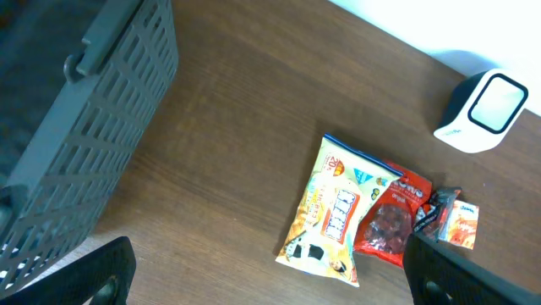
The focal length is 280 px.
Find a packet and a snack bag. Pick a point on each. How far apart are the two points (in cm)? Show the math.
Packet: pixel (459, 231), depth ≈ 46.9 cm
Snack bag: pixel (352, 177), depth ≈ 43.3 cm
Offset in the image plane ≈ 21.9 cm
Depth offset = 46.9 - 43.3 = 3.6 cm
Distance = √(offset in the image plane² + depth offset²) = √(21.9² + 3.6²) = 22.2 cm
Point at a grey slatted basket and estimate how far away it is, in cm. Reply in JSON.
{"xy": [62, 174], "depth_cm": 23.4}
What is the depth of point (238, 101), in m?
0.468
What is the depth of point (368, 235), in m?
0.445
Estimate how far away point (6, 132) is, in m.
0.408
